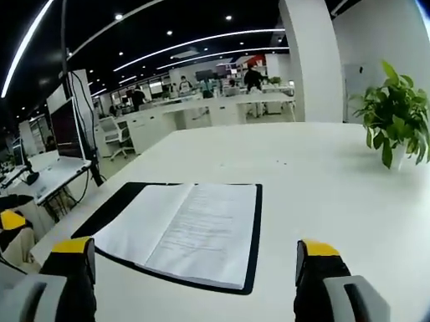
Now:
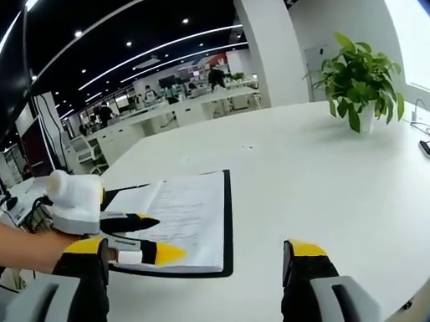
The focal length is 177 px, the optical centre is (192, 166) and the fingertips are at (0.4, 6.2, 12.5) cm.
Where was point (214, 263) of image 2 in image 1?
[237, 281]
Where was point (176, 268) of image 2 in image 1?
[198, 279]
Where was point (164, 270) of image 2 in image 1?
[186, 279]
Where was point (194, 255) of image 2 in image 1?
[219, 270]
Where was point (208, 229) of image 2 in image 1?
[236, 245]
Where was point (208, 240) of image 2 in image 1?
[234, 257]
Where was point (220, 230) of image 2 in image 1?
[246, 248]
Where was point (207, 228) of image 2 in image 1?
[234, 244]
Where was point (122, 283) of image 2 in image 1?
[141, 284]
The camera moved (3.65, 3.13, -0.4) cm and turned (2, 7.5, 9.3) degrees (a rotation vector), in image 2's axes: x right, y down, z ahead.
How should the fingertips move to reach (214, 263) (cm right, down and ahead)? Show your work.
Match in image 1: (237, 281)
Lens distortion: too large to triangulate
Depth ≈ 23.5 cm
Right of the camera ≈ 3.3 cm
Down from the camera ≈ 14.7 cm
Offset = (right, down, depth) − fingertips = (3.3, 14.7, 23.5) − (0.4, 6.2, 12.5) = (2.9, 8.5, 11.0) cm
Between the fingers? no
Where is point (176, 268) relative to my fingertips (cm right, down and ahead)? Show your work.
Match in image 1: (198, 279)
Lens distortion: too large to triangulate
Depth ≈ 24.7 cm
Right of the camera ≈ -2.6 cm
Down from the camera ≈ 16.4 cm
Offset = (right, down, depth) − fingertips = (-2.6, 16.4, 24.7) − (0.4, 6.2, 12.5) = (-3.0, 10.2, 12.2) cm
Between the fingers? no
